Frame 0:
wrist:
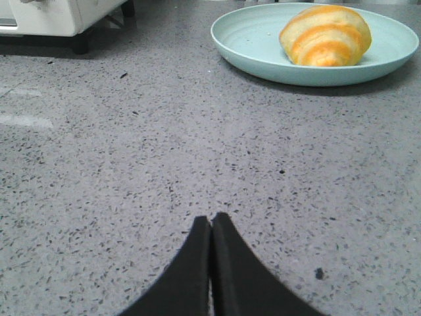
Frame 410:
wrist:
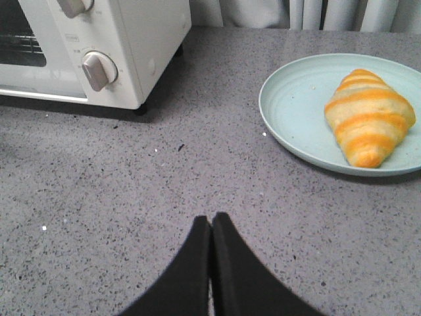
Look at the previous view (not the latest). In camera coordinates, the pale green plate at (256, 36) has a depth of 39 centimeters.
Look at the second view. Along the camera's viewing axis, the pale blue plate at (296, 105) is 39 centimeters out.
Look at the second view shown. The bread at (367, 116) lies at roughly 30 centimeters from the camera.
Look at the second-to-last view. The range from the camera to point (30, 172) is 20 centimeters.
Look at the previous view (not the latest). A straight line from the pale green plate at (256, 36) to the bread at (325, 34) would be 12 centimeters long.
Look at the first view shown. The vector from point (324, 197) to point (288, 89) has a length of 13 centimeters.
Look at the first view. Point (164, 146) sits 23 centimeters from the camera.
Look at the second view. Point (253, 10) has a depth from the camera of 55 centimeters.
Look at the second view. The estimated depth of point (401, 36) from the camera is 49 centimeters.
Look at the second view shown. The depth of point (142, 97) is 36 centimeters.
